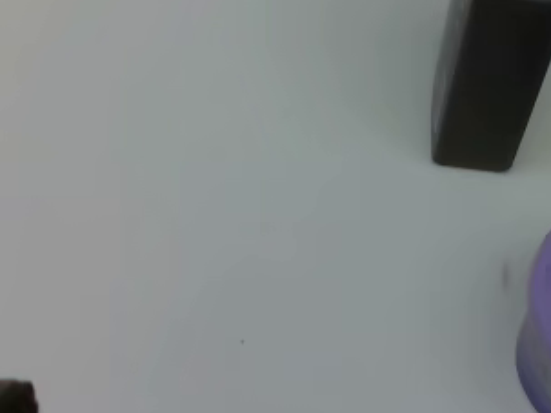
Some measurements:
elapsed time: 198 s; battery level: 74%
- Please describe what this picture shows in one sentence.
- The picture shows a mostly empty, pale surface with a dark block-like object at the upper right, part of a rounded purple object at the right edge, and a small dark shape in the lower left corner.
- Which lies at a shorter distance from the camera: the spot at pixel <504, 60> or the surface at <255, 33>?
- The spot at pixel <504, 60>.
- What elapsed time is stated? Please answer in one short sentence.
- The stated elapsed time is 198 s.
- How far away does the surface at <391, 24> sit from the point where this was shot? Report lengths in cm.
- 48.1 centimeters.
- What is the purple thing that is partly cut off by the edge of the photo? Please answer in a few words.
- A rounded purple object
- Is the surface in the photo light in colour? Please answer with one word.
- Yes
- Give me the depth of the surface at <402, 159>. Report lengths in cm.
- 44.1 centimeters.
- Is the camera closer to the surface at <324, 359> than to the surface at <184, 13>?
- Yes.
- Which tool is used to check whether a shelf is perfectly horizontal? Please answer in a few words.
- A spirit level
